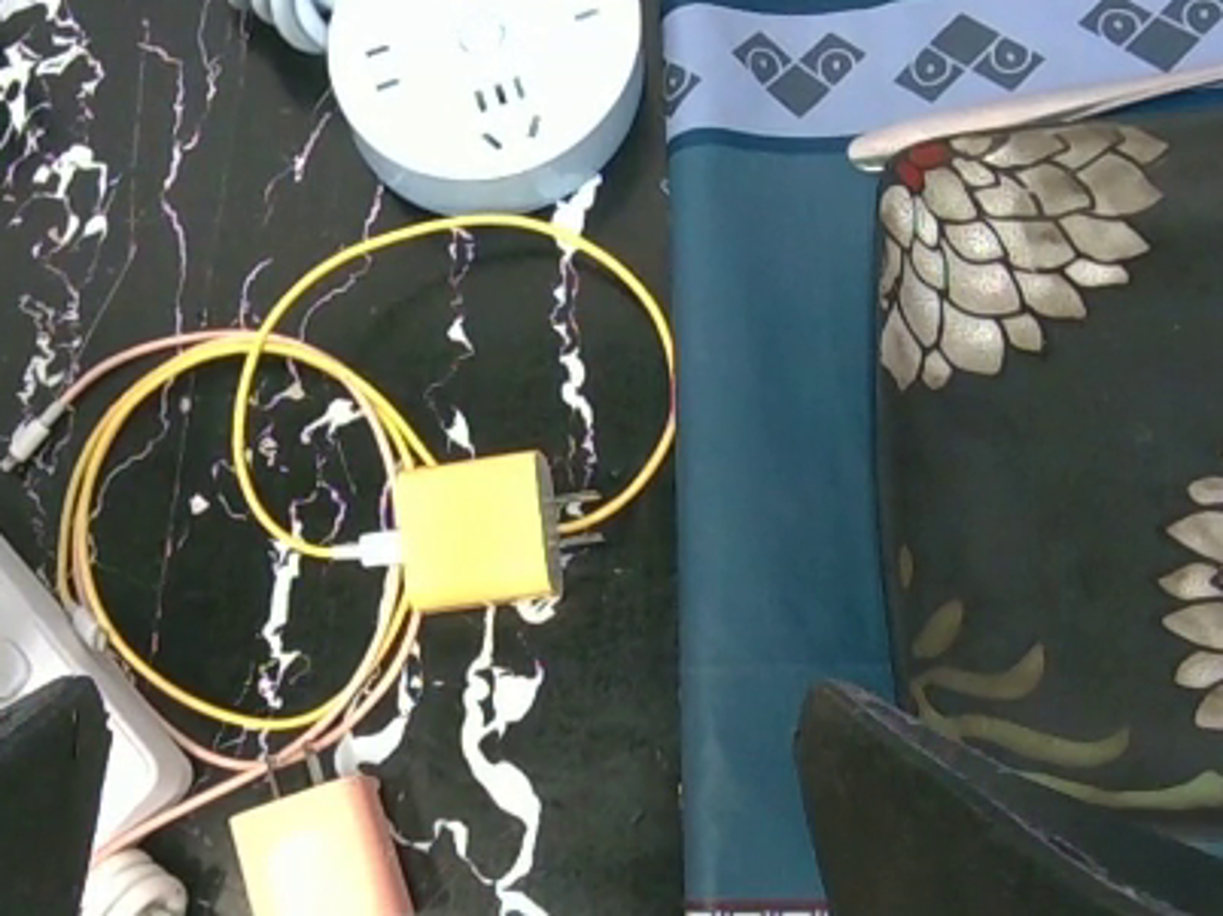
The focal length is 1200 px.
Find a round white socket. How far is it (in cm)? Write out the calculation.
Pixel: (488, 59)
Opposite edges: (330, 51), (640, 51)
Apparent size = 640 − 330 = 310 px
Physical size ≈ 9.9 cm
Distance = focal length × physical size / apparent size = 1200 × 9.9 / 310 = 38.3 cm
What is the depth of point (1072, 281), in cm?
33.3
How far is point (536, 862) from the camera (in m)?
0.345
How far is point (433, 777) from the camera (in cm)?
35.8
